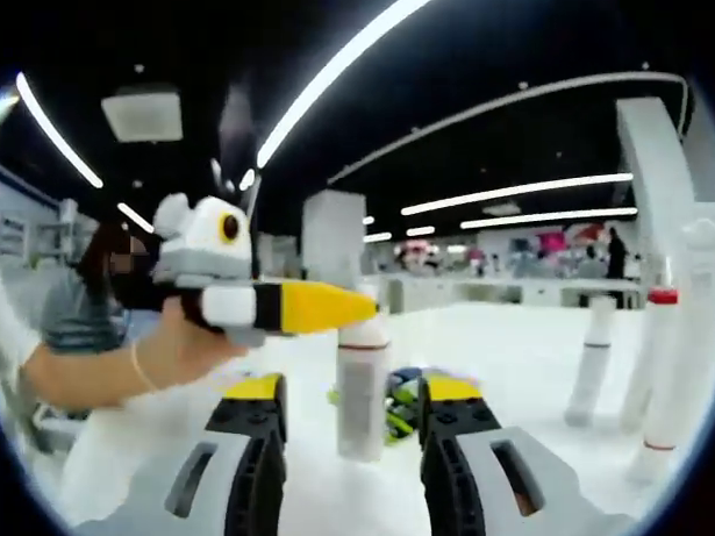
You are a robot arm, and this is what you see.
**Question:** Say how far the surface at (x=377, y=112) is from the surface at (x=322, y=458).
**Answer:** 3.22 metres.

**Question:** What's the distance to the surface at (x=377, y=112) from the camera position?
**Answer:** 2.60 metres.

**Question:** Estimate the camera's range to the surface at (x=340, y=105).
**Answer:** 2.48 metres.

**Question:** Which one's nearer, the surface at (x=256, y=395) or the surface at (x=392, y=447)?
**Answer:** The surface at (x=256, y=395).

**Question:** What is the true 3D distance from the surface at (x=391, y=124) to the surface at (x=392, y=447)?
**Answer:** 3.36 metres.

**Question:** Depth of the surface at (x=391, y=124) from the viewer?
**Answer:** 2.82 metres.

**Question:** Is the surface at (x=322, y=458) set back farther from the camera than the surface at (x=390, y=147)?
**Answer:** No.

